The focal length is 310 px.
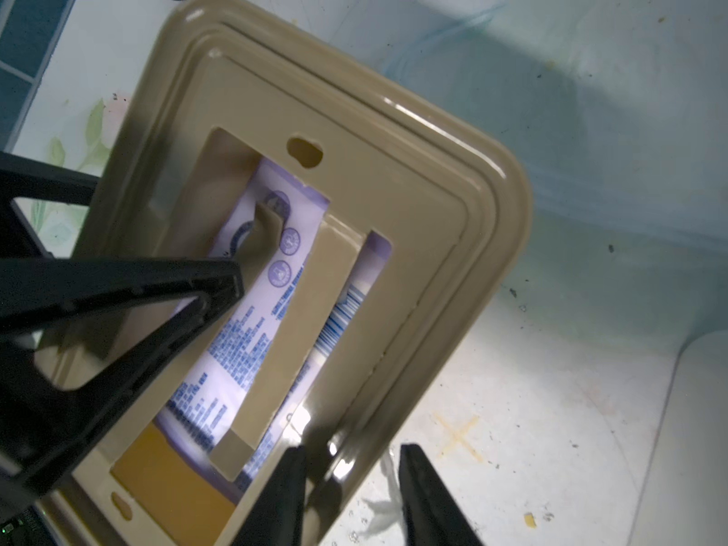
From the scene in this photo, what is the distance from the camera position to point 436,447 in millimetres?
178

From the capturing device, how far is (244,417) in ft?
0.383

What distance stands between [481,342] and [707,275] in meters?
0.104

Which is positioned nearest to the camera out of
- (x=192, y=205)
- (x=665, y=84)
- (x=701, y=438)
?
(x=192, y=205)

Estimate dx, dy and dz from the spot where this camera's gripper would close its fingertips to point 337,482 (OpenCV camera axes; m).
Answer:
(-0.003, 0.008, 0.001)

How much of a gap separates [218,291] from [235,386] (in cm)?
4.0

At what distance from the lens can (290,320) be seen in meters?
0.110

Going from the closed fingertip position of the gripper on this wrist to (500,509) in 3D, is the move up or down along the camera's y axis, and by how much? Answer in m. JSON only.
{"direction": "down", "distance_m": 0.067}

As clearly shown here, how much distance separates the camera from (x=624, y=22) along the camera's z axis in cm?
16.9

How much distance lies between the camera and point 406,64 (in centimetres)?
19.5

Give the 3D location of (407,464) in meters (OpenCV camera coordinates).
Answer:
(0.012, 0.050, 0.085)

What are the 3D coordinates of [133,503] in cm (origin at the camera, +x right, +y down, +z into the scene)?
(-9.1, 8.5, 11.3)

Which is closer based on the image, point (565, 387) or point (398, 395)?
point (398, 395)

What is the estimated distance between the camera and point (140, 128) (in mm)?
107

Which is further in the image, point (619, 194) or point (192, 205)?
point (619, 194)

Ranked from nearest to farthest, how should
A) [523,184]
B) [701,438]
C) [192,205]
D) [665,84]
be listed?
1. [523,184]
2. [192,205]
3. [701,438]
4. [665,84]

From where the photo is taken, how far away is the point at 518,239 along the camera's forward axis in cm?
8.8

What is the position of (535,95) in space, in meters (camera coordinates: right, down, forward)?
(0.093, -0.090, 0.177)

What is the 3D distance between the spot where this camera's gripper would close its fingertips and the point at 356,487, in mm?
10

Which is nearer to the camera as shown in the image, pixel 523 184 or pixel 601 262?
pixel 523 184

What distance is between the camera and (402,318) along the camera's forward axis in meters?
0.095

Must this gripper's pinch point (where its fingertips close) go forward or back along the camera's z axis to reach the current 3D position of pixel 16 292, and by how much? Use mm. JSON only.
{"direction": "back", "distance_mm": 27}

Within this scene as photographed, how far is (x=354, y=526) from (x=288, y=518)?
0.499 feet

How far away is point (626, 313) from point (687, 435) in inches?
2.12

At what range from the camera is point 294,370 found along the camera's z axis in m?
0.109

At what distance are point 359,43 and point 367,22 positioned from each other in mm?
13

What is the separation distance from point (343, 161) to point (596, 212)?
14.4 cm
